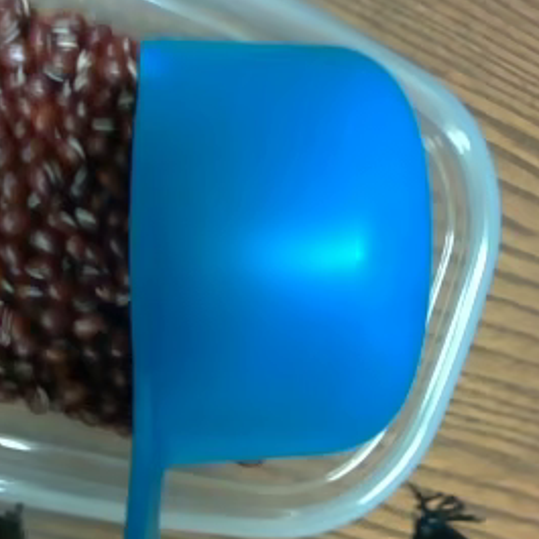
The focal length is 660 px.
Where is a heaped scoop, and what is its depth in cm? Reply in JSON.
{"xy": [277, 159], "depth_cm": 10.2}
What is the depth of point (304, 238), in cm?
10.2
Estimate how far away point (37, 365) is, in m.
0.154
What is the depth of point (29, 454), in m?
0.145
